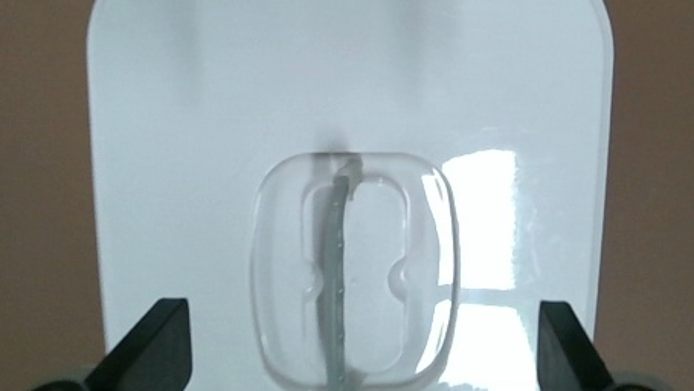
Projected onto the approach axis, the distance from the fingertips to the lid comes to 4.1 in.
The TCP must translate sideways to align with the lid, by 0.4 in left.
The up/down offset of the lid from the tool axis, in the end effector's frame, is 1.1 in up.
